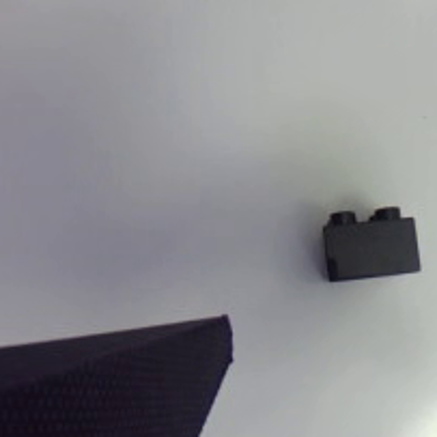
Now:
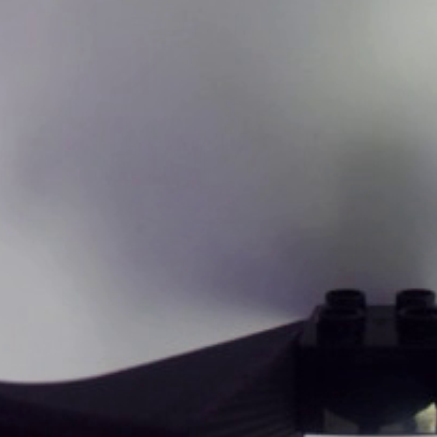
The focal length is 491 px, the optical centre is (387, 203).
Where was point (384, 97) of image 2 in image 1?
[357, 96]
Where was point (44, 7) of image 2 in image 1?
[105, 58]
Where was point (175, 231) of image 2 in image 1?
[230, 195]
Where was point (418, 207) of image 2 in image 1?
[388, 157]
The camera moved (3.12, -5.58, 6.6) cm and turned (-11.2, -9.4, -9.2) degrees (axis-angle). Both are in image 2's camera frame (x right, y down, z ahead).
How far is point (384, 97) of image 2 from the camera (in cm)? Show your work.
In image 1: (357, 96)
Lens distortion: small
Without the rotation = (357, 96) rotated by (11.2, 9.4, 9.2) degrees = (465, -8)
Disparity in y = -8 - 97 = -105 px
Pixels from centre = -8 - 203 = -211 px
Depth = (focal length * move down - pixels from centre * move ahead) / disparity = (491 * (-5.58) - (-211) * 6.6) / (-105) = (-2739.78 - (-1392.6)) / (-105) = -1347.18 / (-105) = 12.8 cm
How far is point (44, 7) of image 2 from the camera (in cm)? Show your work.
In image 1: (105, 58)
Lens distortion: too large to triangulate
Depth ~ 12.3 cm
